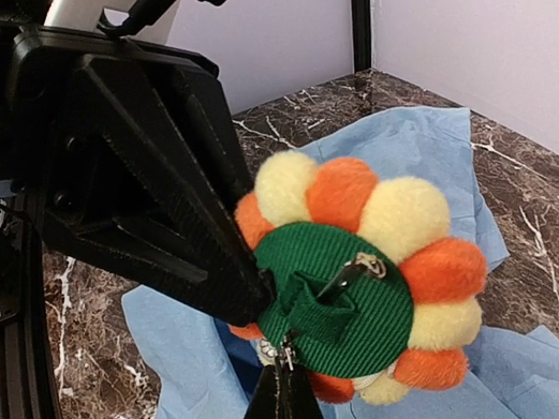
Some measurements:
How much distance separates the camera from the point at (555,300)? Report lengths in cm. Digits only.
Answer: 28.4
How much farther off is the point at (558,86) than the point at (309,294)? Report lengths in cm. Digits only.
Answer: 33.6
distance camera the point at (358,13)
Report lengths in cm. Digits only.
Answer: 70.0
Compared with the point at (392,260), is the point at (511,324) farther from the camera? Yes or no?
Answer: yes
